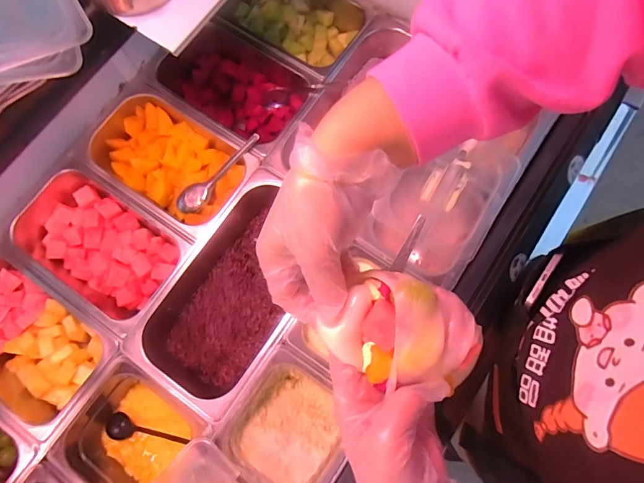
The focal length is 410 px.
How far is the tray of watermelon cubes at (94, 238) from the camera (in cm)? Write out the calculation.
Endpoints: (35, 196), (158, 289)
Real size ~ 23.5 cm
Apparent size = sqrt((158 - 35)**2 + (289 - 196)**2) = 154 px
Depth = focal length * real size / apparent size = 410 * 23.5 / 154 = 62.6 cm
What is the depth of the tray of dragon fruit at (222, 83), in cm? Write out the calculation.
Endpoints: (166, 56), (282, 130)
Real size ~ 23.5 cm
Apparent size = sqrt((282 - 166)**2 + (130 - 56)**2) = 138 px
Depth = focal length * real size / apparent size = 410 * 23.5 / 138 = 69.8 cm
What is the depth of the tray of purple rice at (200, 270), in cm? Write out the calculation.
Endpoints: (280, 182), (141, 368)
Real size ~ 34.9 cm
Apparent size = sqrt((280 - 141)**2 + (368 - 182)**2) = 232 px
Depth = focal length * real size / apparent size = 410 * 34.9 / 232 = 61.7 cm
